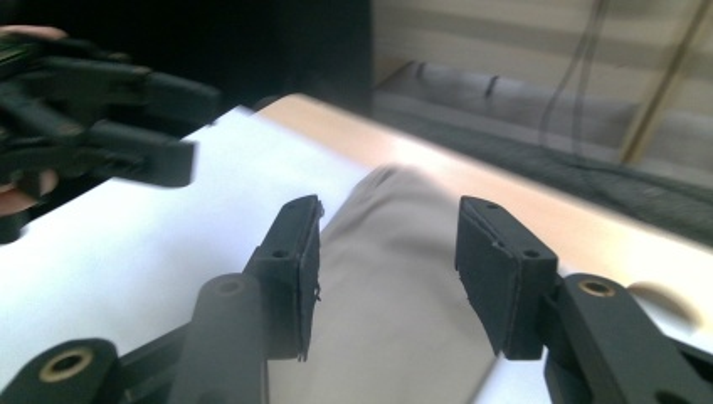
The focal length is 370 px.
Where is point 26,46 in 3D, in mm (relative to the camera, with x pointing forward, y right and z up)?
(188, -171, 80)

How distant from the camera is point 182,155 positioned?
0.177m

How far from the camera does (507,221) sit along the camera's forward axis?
0.084 metres

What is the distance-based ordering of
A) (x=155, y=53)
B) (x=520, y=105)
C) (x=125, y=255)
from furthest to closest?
(x=520, y=105)
(x=155, y=53)
(x=125, y=255)

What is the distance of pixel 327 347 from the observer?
271 millimetres

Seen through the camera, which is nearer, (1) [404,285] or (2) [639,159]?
(1) [404,285]

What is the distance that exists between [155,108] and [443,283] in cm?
24.2

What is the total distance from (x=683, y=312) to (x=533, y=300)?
31.0 cm

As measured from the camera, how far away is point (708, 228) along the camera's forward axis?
108.9cm

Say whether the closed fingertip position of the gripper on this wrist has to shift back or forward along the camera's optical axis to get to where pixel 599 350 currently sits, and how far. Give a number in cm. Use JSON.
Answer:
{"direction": "back", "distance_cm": 6.2}

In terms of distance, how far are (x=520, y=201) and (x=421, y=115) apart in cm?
140.3

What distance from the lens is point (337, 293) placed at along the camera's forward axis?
303mm

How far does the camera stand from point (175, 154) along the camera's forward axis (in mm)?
175

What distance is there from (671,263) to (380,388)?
0.271m

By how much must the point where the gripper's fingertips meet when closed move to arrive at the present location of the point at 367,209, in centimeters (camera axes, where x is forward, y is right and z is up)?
(25.6, 0.3, -0.2)

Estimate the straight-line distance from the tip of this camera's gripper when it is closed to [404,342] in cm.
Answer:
18.4

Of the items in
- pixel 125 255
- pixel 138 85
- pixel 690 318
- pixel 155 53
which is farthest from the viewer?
pixel 155 53

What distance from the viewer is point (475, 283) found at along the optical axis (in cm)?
8.6

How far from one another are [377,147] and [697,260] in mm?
335

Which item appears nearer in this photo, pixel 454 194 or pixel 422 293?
pixel 422 293

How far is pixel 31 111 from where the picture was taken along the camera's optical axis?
6.44 inches

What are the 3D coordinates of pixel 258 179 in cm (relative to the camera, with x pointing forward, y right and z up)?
(42.6, -11.4, 2.6)

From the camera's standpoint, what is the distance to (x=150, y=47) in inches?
34.65

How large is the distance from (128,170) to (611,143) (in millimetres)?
1656

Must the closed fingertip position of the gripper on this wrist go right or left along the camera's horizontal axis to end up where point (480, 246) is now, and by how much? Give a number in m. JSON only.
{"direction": "right", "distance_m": 0.019}

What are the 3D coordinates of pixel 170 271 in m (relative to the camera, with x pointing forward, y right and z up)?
(0.342, -0.174, -0.066)

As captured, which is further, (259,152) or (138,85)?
(259,152)
